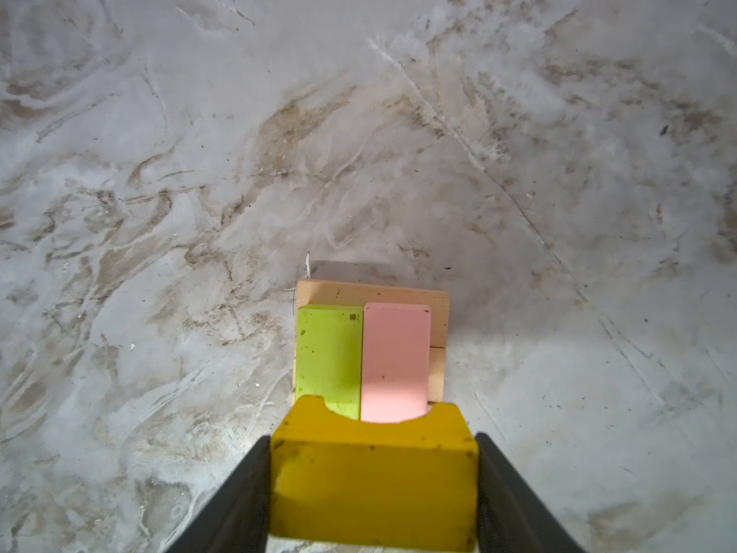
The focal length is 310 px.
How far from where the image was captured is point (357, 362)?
0.446 ft

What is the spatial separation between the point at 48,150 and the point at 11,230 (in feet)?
0.16

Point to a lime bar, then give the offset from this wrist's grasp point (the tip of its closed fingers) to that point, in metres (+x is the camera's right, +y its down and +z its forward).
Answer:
[327,358], offset (-0.018, -0.016, 0.043)

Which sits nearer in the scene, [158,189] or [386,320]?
[386,320]

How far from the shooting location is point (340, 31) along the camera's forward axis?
16.2 centimetres

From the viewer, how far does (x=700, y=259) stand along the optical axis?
5.82 inches

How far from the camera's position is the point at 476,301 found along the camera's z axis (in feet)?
0.52

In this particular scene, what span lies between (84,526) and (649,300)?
0.33 m

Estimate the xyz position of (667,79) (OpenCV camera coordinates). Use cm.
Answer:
(14.5, -8.9, 14.6)

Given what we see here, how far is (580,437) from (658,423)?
1.49 inches

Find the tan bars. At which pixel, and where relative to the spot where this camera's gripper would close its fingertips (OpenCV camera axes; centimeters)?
(371, 291), offset (0.1, -4.3, 5.6)

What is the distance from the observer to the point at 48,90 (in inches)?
7.09

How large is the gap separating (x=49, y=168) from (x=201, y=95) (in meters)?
0.10

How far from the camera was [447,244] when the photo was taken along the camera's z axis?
160mm

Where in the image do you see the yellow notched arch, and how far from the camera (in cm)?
(373, 483), 8.2 cm

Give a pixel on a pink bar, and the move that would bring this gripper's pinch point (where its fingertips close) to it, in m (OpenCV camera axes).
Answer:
(395,358), offset (0.011, -0.016, 0.039)

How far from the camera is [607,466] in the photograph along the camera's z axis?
6.13 inches

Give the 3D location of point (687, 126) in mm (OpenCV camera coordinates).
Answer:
(154, -68, 146)

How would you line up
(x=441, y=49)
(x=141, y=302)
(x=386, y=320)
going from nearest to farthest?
1. (x=386, y=320)
2. (x=441, y=49)
3. (x=141, y=302)

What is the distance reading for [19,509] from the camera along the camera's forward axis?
0.628 feet
